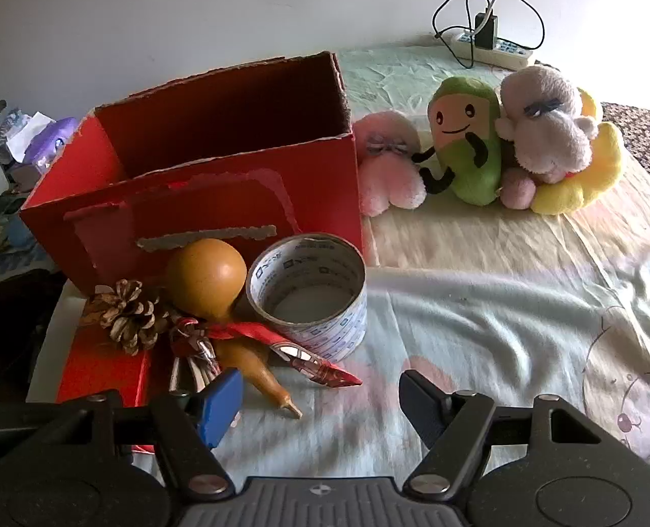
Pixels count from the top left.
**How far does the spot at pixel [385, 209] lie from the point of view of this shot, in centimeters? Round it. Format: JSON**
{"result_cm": 37}

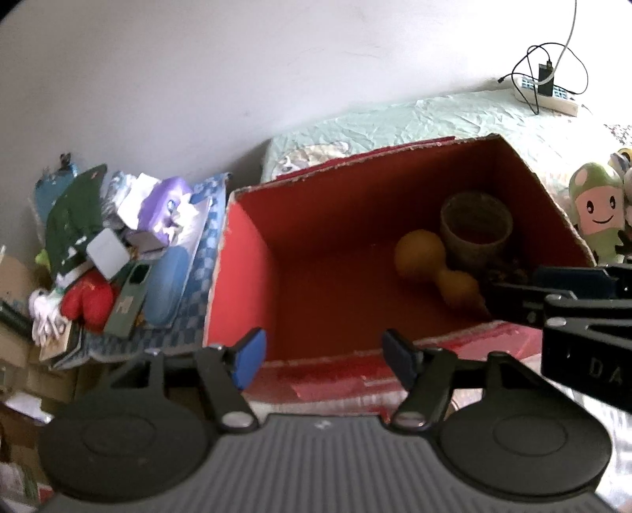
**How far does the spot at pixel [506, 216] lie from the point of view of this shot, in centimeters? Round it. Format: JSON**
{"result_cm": 28}

